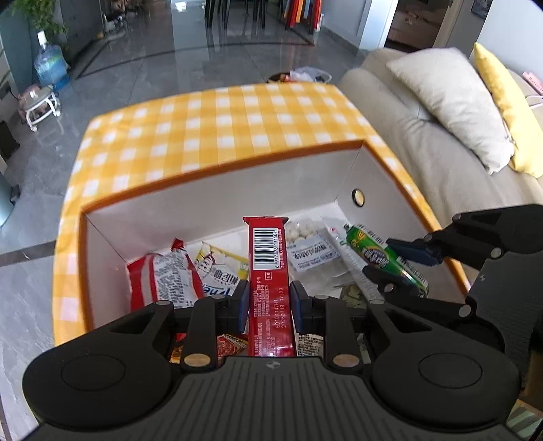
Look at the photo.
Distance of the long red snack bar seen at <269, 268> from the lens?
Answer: 14.8 centimeters.
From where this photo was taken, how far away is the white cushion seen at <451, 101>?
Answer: 44.6 centimeters.
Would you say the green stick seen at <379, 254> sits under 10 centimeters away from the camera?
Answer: No.
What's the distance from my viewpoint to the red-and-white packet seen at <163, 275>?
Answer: 20.9 centimeters.
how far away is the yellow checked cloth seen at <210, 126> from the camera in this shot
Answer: 39.7 centimeters.
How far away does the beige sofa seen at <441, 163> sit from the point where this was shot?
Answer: 47.4 centimeters.
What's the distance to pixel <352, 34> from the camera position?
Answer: 165.8 centimeters.
